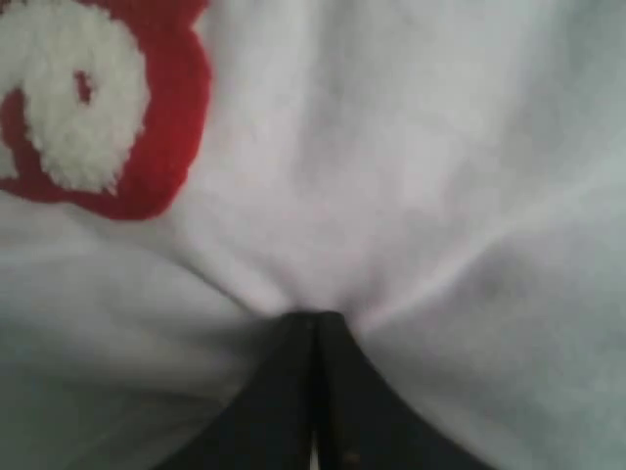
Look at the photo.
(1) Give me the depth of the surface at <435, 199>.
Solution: From the lens, the surface at <435, 199> is about 4.4in away.
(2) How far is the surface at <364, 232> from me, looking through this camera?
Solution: The range from the camera to the surface at <364, 232> is 4.4in.
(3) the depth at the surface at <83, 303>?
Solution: The surface at <83, 303> appears at a camera distance of 4.3in.
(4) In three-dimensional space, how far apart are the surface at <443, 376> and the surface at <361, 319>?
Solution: The straight-line distance between the surface at <443, 376> and the surface at <361, 319> is 1.0in.
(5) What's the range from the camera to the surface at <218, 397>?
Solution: From the lens, the surface at <218, 397> is about 4.6in away.
